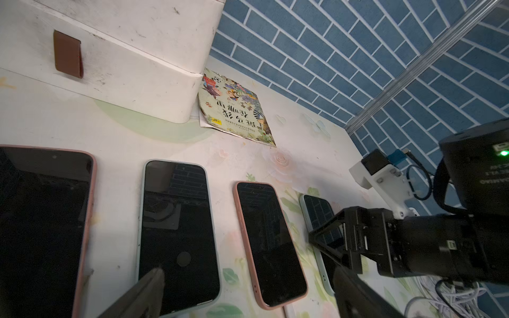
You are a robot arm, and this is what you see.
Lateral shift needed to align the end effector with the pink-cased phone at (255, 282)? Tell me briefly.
0.7 cm right or so.
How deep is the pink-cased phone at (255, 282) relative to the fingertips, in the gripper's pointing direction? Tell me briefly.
5.8 cm or so.
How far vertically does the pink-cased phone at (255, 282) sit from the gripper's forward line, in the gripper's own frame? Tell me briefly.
Approximately 9.9 cm down.
